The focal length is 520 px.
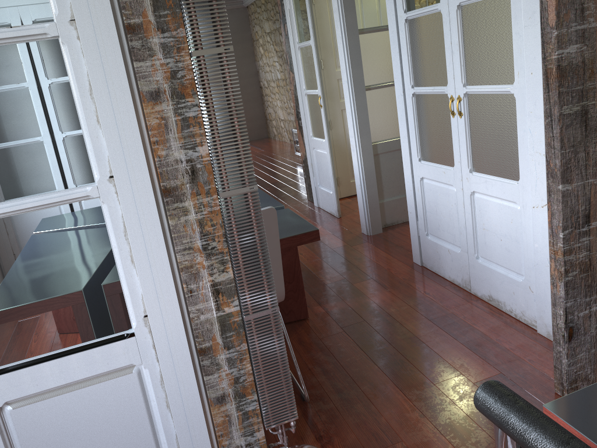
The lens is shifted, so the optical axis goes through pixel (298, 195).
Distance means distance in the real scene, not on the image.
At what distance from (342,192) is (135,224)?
161 inches

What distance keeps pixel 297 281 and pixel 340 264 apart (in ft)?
2.76

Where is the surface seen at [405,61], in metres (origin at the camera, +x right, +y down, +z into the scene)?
(0.64, -0.80, 3.10)

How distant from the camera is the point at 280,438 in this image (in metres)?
1.78

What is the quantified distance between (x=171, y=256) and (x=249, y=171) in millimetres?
340

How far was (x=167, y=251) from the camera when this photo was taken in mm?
1518

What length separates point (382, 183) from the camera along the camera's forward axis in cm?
428

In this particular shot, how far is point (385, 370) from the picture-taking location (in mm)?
2393

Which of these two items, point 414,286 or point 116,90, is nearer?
point 116,90

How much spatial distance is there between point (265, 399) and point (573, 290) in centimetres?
119

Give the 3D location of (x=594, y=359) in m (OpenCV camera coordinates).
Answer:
(1.16, 0.64, 2.02)

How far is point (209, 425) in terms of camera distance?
5.46 ft

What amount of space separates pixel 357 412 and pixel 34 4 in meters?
1.85

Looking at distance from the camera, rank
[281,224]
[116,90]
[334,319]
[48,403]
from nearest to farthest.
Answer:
[116,90]
[48,403]
[281,224]
[334,319]

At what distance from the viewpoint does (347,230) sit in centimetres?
442

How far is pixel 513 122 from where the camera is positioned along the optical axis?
7.77 ft

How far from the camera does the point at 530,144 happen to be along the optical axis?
2266 millimetres

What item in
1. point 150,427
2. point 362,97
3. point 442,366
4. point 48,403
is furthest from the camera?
point 362,97

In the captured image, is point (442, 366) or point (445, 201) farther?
point (445, 201)

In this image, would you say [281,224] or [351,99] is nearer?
[281,224]

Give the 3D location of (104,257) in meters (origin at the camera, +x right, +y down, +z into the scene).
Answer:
(-0.56, 0.18, 1.48)

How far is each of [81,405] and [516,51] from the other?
214 centimetres

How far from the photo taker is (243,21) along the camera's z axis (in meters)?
10.9
